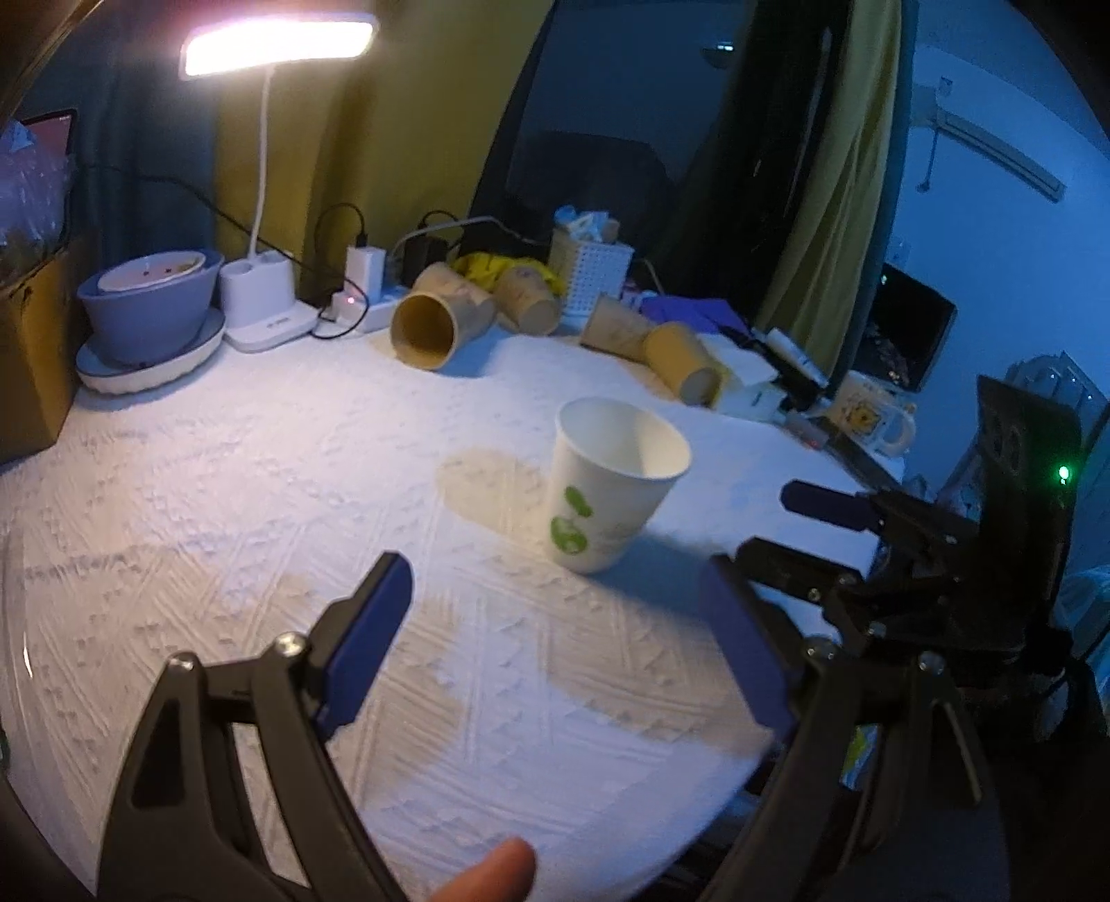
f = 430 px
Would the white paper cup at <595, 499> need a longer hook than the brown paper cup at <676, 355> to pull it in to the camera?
no
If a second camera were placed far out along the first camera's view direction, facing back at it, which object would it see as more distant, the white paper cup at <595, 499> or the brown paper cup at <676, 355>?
the white paper cup
